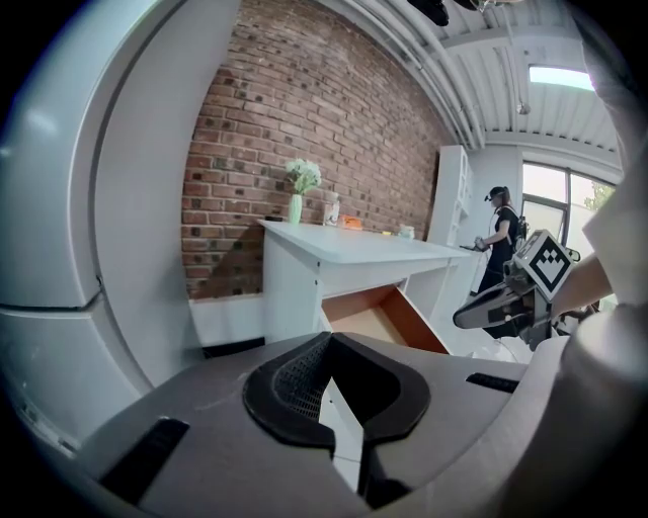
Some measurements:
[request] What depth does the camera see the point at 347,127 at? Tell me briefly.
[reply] From where the picture was taken, the point at 347,127 is about 75.5 centimeters away.
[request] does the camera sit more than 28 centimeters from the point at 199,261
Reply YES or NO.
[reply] YES.
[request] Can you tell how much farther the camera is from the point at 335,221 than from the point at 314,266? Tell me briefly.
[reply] The extra depth of the point at 335,221 over the point at 314,266 is 54.2 centimeters.
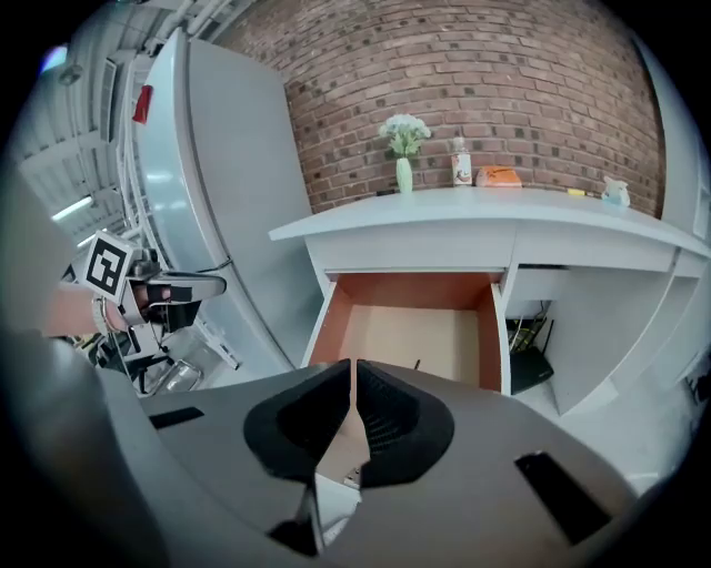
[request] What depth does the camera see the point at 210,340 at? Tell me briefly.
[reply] From where the picture was taken, the point at 210,340 is about 77.9 centimeters away.
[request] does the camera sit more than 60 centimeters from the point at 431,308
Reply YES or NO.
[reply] NO.
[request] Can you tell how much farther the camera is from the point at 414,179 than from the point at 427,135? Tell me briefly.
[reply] The extra depth of the point at 414,179 over the point at 427,135 is 16.6 centimeters.
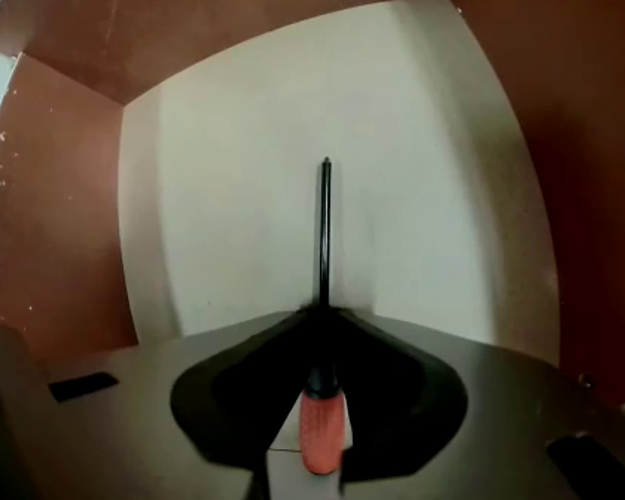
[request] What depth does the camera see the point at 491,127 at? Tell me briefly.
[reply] From where the picture was taken, the point at 491,127 is about 8.7 centimeters away.
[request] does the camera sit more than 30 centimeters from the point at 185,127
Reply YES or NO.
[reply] NO.
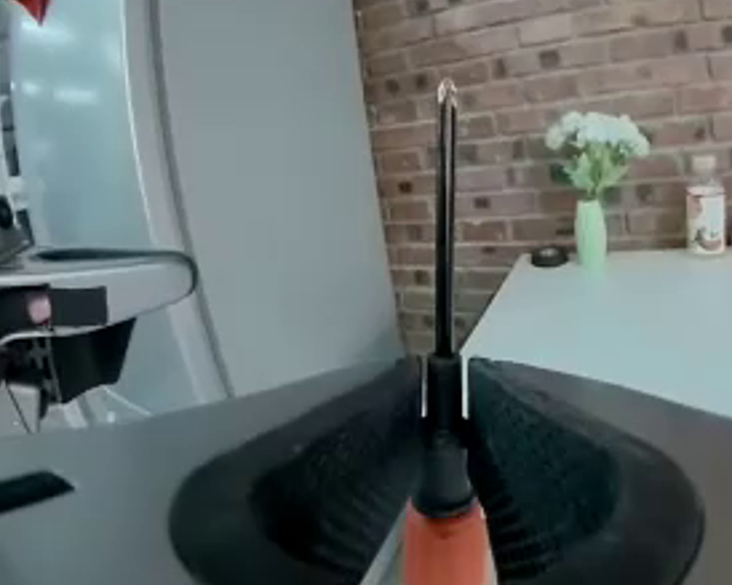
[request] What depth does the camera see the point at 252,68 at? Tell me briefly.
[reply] From where the picture was taken, the point at 252,68 is about 55.1 centimeters away.
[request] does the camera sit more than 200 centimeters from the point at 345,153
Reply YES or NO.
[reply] NO.
